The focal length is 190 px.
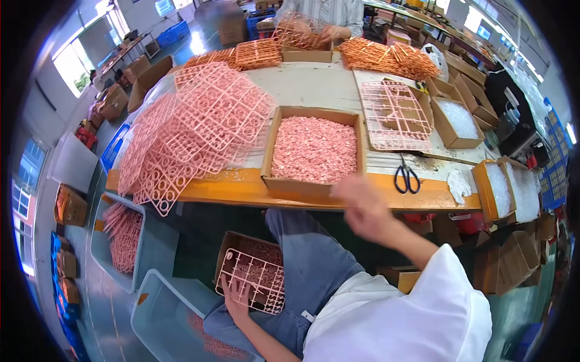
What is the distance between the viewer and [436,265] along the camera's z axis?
240 mm

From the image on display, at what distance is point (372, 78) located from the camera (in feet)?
1.835

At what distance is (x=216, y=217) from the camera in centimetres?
150.6

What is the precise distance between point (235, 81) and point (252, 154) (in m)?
0.209

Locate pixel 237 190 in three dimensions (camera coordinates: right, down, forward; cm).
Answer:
(-14.7, 0.1, 44.1)

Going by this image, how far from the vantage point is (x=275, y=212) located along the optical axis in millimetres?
603

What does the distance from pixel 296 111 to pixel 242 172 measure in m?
0.210

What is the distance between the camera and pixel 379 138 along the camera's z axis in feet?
1.306

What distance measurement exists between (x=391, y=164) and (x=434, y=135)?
21.5 cm

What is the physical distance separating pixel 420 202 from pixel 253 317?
1.971ft

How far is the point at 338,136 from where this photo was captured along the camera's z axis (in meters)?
0.433

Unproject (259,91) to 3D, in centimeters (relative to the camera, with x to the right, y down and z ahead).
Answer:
(-10.3, -27.0, 45.1)

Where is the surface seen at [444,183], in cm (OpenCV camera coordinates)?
(42.8, -1.8, 41.4)

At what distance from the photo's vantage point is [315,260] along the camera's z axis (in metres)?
0.503

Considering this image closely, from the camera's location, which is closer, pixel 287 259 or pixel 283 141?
pixel 283 141

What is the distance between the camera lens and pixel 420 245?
0.292m

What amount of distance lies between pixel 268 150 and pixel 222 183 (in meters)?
0.153

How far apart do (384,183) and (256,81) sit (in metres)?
0.528

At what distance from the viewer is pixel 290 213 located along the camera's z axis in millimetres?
592
